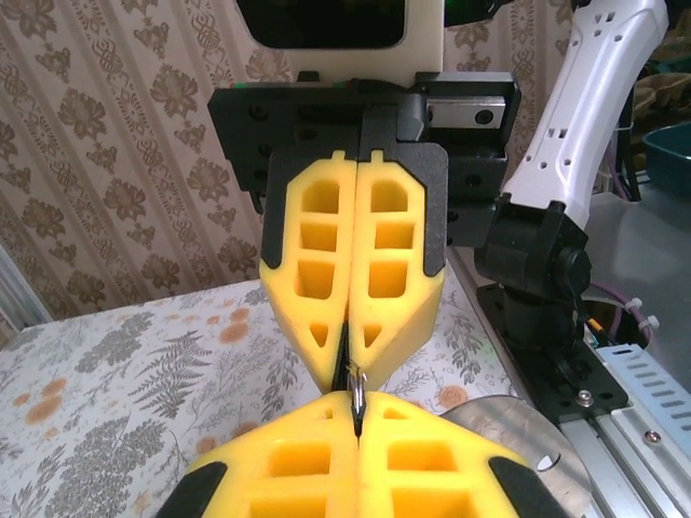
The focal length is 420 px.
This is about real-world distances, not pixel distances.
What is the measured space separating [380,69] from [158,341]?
0.550 m

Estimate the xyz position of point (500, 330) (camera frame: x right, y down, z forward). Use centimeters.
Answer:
(16.0, 7.5, 44.3)

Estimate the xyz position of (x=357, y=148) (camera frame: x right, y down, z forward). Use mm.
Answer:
(3, -34, 128)

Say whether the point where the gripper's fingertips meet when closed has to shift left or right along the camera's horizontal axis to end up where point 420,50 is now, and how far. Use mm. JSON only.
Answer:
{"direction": "right", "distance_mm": 20}

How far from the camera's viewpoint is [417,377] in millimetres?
424

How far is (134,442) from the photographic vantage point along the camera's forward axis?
427 millimetres

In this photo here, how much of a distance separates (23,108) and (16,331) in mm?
385

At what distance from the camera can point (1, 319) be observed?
2.325ft

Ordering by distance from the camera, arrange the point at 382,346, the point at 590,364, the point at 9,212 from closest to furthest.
the point at 382,346
the point at 590,364
the point at 9,212

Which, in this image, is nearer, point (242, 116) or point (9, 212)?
point (242, 116)

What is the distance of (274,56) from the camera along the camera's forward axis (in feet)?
1.863

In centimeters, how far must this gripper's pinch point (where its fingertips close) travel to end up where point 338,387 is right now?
1.3

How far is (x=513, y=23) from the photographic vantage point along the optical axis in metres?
0.573

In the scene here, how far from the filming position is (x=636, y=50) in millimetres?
339

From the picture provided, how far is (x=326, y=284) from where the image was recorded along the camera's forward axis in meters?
0.120

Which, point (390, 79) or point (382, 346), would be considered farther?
point (390, 79)

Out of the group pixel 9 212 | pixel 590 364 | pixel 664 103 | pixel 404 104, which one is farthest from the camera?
pixel 664 103

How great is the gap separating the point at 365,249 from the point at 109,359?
0.577m

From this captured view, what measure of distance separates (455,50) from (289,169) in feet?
1.841

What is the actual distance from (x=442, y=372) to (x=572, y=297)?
14.3cm

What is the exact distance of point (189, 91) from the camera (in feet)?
1.930

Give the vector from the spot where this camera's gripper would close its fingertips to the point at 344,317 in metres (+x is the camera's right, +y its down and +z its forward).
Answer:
(-0.003, -0.019, 0.016)

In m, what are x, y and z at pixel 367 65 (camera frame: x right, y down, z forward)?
(0.006, -0.063, 0.136)

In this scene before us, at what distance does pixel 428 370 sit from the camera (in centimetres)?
42.8

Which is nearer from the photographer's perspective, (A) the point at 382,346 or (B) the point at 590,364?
(A) the point at 382,346

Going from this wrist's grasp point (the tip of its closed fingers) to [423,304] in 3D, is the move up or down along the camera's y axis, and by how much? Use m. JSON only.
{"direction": "up", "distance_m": 0.022}

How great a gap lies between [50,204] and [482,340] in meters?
0.677
